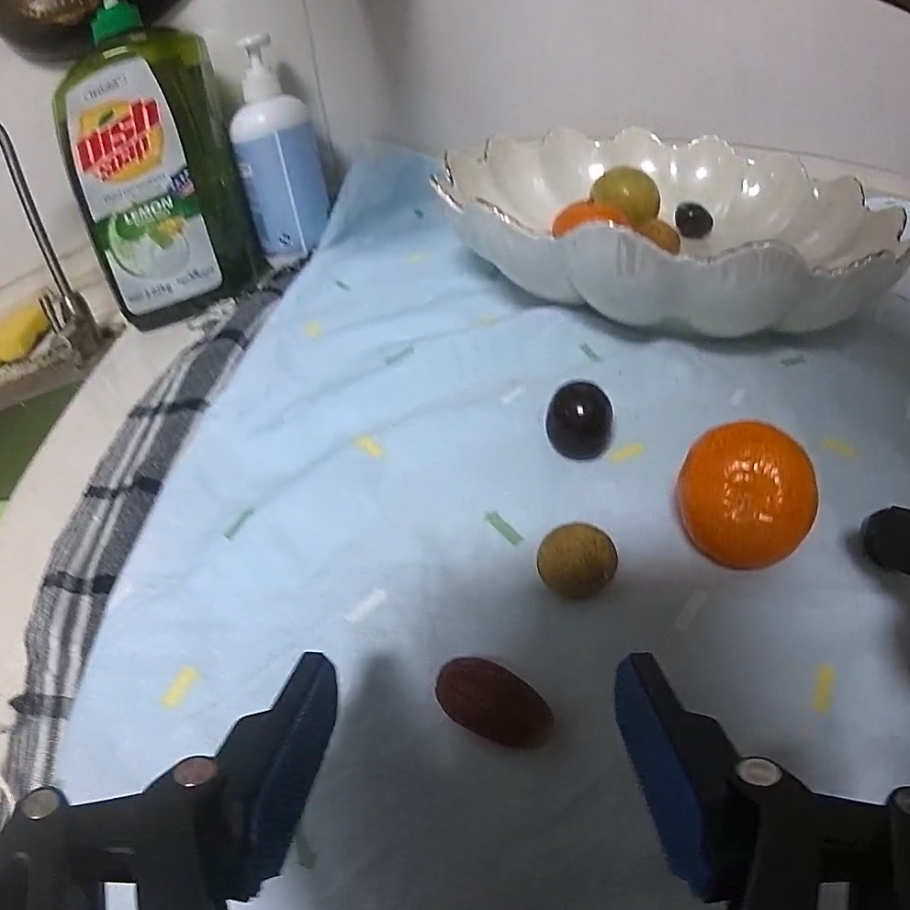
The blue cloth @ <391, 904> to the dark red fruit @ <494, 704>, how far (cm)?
6 cm.
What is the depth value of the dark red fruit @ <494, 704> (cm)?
13 cm.
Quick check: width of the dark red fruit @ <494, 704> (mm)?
19 mm.
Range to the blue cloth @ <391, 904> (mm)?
108 mm.
